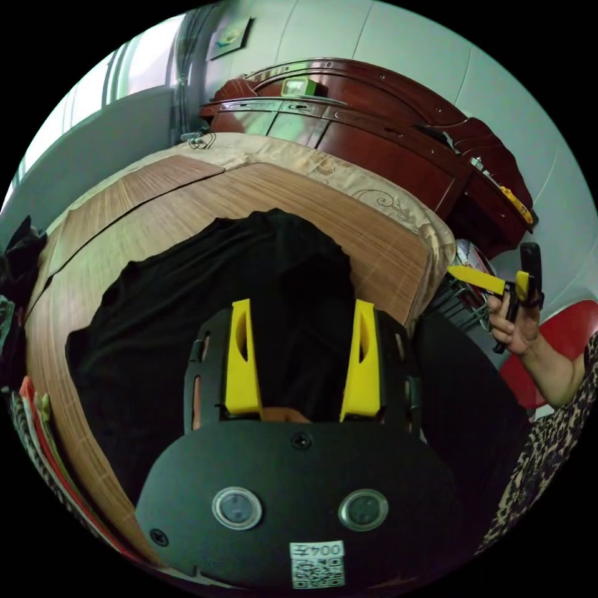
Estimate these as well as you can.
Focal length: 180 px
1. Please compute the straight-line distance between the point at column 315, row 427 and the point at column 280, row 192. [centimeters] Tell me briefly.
~55.9 cm
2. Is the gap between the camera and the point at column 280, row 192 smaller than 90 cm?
Yes.
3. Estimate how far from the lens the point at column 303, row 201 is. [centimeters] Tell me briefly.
Around 44.5 cm.
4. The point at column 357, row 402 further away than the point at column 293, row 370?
No.
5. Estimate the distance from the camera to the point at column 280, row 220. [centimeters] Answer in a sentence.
I'd say 35.8 cm.
